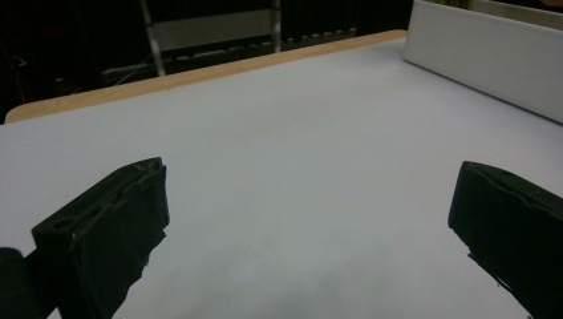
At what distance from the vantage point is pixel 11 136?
0.31 meters

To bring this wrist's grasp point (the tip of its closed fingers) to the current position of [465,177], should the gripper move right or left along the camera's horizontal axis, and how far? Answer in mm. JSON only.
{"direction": "right", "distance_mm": 42}

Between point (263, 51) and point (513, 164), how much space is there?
2.06 metres

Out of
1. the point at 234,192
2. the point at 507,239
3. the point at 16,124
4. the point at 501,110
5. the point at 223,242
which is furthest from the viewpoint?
the point at 501,110

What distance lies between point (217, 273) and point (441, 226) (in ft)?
0.56

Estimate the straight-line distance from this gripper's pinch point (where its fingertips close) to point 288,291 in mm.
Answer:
103

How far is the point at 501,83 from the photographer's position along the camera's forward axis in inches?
14.79

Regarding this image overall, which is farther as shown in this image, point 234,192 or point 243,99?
point 243,99

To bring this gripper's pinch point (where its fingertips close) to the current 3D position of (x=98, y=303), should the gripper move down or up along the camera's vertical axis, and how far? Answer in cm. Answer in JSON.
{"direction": "down", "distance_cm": 2.3}

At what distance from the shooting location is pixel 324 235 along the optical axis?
0.21 meters

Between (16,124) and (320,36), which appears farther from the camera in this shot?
(320,36)

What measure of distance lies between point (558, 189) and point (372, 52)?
359 millimetres

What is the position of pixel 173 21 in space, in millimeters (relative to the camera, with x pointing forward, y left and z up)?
(1541, 582, 741)

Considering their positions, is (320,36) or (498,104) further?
(320,36)

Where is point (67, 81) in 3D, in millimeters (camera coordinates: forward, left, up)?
(1667, 1251, 456)

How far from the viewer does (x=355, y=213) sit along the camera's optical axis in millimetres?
233

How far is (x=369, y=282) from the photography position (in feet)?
0.61

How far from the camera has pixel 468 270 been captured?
195mm

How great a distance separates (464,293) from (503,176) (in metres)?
0.15

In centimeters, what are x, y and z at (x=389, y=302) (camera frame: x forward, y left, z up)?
(17.8, -6.7, -8.8)

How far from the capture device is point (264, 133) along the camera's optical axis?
0.32 m

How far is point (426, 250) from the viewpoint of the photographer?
0.21 m

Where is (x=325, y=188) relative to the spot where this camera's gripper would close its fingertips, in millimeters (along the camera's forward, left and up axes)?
(141, -30, -17)

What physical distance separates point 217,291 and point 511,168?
0.29 m

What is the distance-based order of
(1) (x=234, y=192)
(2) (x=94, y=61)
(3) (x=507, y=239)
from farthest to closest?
1. (2) (x=94, y=61)
2. (1) (x=234, y=192)
3. (3) (x=507, y=239)

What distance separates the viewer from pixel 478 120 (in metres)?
0.35

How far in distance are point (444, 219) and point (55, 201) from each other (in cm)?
31.7
